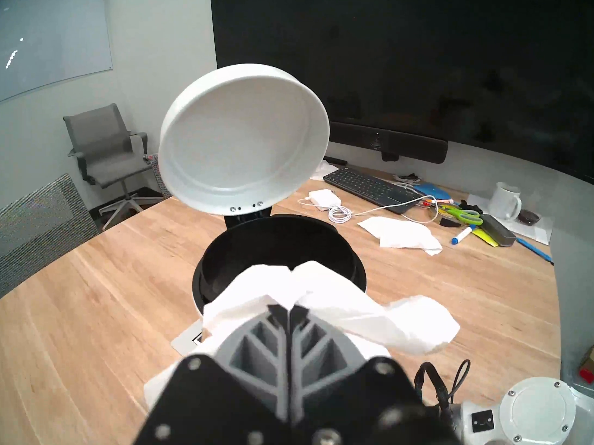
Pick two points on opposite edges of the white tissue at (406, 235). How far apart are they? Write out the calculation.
True size ≈ 19.5 cm
Edges: (363, 228), (438, 241)
Size in the image = √((438 - 363)² + (241 - 228)²) = 76 px
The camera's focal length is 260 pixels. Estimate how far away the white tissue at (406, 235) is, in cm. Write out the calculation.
Distance = focal length × true size / size in the image = 260 × 19.5 / 76 = 66.7 cm
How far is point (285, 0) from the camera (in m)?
0.820
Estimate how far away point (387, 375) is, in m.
0.070
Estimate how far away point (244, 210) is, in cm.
33.1
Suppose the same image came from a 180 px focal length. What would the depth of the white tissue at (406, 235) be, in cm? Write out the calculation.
Distance = focal length × true size / size in the image = 180 × 19.5 / 76 = 46.2 cm
